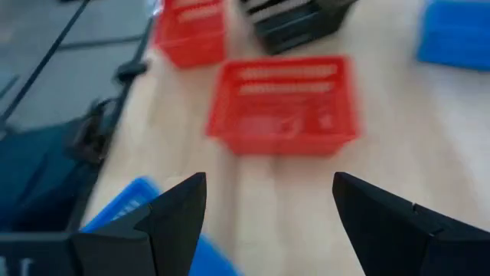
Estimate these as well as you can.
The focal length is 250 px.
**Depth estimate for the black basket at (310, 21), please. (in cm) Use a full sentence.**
Relative to the camera, the black basket at (310, 21) sits at a depth of 34.4 centimeters.

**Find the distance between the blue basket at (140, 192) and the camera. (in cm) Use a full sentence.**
The blue basket at (140, 192) lies at roughly 24.1 centimeters from the camera.

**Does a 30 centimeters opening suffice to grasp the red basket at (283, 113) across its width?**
yep

